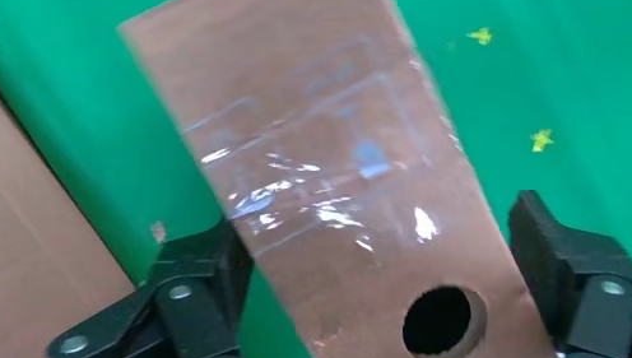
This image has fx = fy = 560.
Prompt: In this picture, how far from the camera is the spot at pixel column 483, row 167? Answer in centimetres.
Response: Around 37.6 cm.

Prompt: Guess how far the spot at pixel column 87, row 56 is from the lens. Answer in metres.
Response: Around 0.341 m.

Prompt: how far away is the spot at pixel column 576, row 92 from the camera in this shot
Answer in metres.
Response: Around 0.372 m.

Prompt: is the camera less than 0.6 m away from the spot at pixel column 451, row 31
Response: Yes.

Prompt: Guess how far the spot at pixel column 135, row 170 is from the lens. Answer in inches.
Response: Around 14.0 in.

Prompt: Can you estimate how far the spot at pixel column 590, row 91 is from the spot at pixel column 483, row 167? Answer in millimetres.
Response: Around 91 mm.

